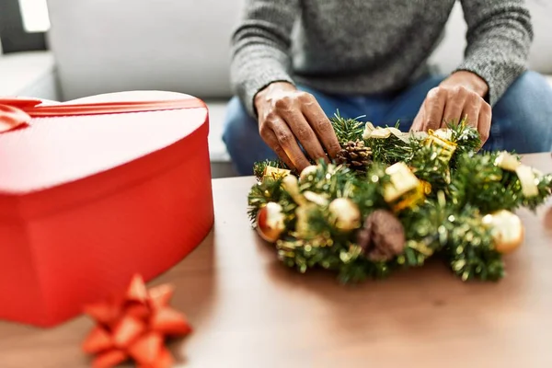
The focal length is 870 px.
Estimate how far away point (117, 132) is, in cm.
86.7
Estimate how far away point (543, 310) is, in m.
0.786
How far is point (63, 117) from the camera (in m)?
0.905
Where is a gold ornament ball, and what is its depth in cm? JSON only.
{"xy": [505, 230], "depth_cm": 80.8}
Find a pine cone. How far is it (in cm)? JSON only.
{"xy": [382, 236], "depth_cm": 77.6}
